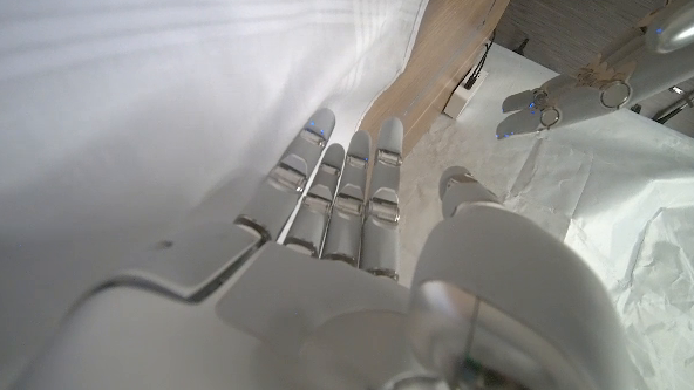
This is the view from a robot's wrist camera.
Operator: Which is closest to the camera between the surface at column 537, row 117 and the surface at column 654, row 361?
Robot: surface at column 537, row 117
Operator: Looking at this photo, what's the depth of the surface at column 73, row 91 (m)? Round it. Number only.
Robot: 0.07
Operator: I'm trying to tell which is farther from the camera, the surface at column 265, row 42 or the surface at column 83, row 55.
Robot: surface at column 265, row 42
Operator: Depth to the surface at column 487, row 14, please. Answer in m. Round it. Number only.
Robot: 0.47
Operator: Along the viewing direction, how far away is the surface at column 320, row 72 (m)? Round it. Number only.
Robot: 0.14
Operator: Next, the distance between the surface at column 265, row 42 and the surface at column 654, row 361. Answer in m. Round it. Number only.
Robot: 0.79
